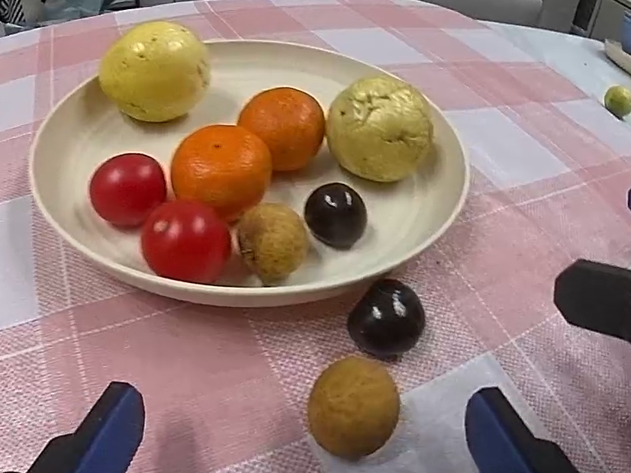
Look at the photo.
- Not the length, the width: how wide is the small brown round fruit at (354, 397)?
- 2.5 centimeters
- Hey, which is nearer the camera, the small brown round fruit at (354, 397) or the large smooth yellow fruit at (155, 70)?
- The small brown round fruit
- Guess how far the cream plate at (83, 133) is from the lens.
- 20.8 centimeters
